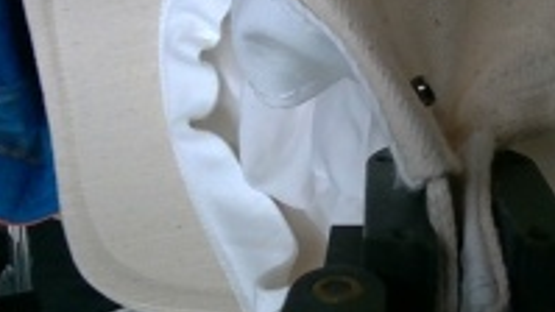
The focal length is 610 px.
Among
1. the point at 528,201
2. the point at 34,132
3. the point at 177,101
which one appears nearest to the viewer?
the point at 528,201

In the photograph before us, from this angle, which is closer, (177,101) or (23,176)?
(177,101)

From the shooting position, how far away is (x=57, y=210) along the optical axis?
33.3 centimetres

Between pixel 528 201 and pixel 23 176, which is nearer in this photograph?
pixel 528 201

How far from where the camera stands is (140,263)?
0.29 meters

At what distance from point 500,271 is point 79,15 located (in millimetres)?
233

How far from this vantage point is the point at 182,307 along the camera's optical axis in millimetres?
282

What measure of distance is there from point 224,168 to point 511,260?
0.634 feet

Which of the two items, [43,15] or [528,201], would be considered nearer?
[528,201]

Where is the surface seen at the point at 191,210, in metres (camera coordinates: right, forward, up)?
(-0.036, 0.276, -0.024)

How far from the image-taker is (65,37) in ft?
0.90

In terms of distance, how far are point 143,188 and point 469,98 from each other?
207 mm

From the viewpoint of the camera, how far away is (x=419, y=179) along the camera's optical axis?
85 millimetres

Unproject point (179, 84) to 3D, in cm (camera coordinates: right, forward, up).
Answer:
(-3.9, 26.6, 3.0)

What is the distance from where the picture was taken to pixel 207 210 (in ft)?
0.88

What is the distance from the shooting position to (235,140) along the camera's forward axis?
0.26 metres

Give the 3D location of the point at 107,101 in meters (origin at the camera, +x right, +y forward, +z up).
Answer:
(-0.072, 0.282, 0.024)

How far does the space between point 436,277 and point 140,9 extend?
8.46 inches

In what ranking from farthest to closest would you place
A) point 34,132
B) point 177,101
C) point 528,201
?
1. point 34,132
2. point 177,101
3. point 528,201

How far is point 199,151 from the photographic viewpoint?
26.7 centimetres

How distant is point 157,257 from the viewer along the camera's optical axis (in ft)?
0.93

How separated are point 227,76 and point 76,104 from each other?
0.236 ft

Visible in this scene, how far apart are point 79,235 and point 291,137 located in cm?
12.2
